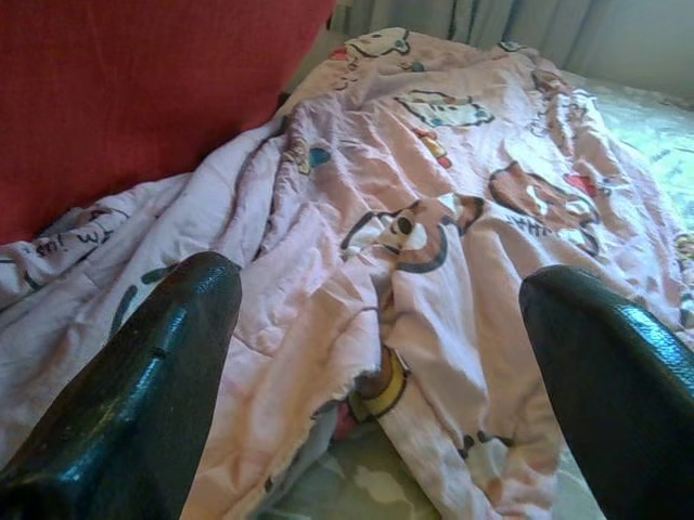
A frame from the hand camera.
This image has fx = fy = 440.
Is pixel (573,313) nearer the camera than pixel (332,472), or is it the reverse?
A: pixel (332,472)
B: pixel (573,313)
=> B
Can you estimate how far pixel (405,160) is from pixel (582,343)?
A: 0.662 metres
B: 0.292 metres
C: 0.194 metres
D: 0.439 metres
=> A
Which is farther away in this picture, pixel (405,160) or pixel (582,343)?
A: pixel (405,160)
B: pixel (582,343)
=> A
Quick sanity check: pixel (148,338) more than 0.1 metres out from the camera?
A: No
B: Yes
=> A
Give me the range from the camera to pixel (257,142).
A: 0.643 metres
B: 1.278 metres
C: 2.541 metres
D: 0.323 metres
=> A
What's the camera depth reading for pixel (333,179)?
A: 0.370 metres
B: 0.640 metres
=> B
